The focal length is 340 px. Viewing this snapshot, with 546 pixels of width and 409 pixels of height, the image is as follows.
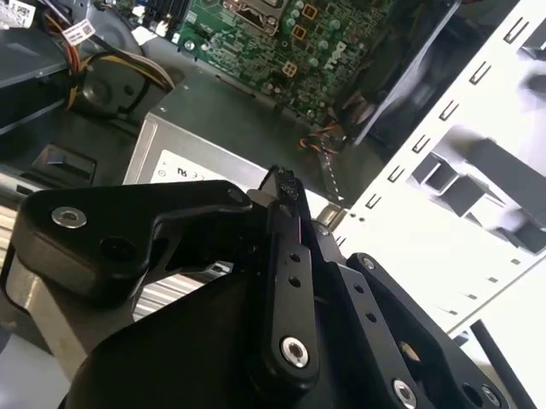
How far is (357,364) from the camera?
0.070 meters

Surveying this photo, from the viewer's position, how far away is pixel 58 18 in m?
0.284

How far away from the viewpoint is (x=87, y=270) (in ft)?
0.209

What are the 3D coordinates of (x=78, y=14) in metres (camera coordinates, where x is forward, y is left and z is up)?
(0.301, 0.175, 0.171)

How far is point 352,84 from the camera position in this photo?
0.269 m

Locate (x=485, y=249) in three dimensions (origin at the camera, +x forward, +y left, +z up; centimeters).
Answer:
(45.4, -29.0, -6.2)

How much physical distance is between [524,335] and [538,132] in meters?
1.902

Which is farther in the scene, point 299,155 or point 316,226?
point 299,155

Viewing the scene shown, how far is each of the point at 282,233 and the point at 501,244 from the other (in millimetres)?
465

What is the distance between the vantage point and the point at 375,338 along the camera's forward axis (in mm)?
74

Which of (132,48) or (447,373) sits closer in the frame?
(447,373)

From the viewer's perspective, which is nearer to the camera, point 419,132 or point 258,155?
point 419,132

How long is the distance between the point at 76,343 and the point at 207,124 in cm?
18.6

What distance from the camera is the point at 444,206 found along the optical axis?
413 millimetres

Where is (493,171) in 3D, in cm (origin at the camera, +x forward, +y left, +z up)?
(33.9, -22.5, 3.3)

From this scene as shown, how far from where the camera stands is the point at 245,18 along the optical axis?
0.295 meters

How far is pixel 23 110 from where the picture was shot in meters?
0.249

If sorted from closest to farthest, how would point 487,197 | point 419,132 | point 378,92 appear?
point 419,132
point 378,92
point 487,197

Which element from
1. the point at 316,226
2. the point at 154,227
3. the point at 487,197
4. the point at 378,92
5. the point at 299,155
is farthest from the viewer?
the point at 487,197

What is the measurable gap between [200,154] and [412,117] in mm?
130

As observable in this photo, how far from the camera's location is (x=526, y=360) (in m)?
1.859

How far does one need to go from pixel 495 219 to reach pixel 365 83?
29.5cm

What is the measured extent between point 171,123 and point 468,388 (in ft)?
0.619
